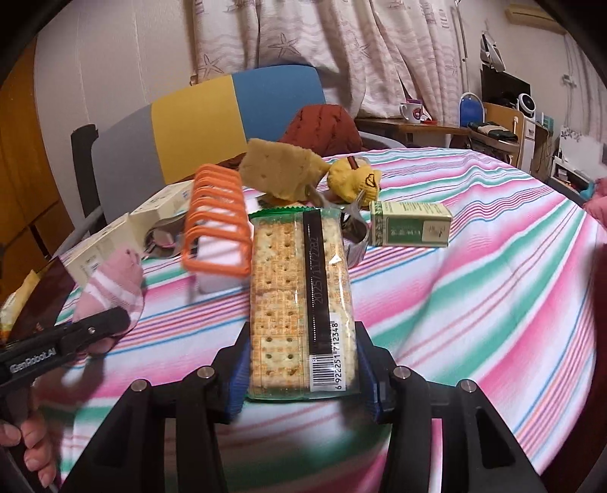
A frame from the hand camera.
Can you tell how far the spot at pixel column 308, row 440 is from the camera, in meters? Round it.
0.08

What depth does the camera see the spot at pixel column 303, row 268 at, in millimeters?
112

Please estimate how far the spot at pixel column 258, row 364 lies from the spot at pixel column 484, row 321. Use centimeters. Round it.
14

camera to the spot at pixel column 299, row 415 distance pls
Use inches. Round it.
4

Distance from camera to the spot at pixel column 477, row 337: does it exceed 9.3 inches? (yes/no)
No.

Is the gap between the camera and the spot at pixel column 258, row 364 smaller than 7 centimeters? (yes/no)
No.

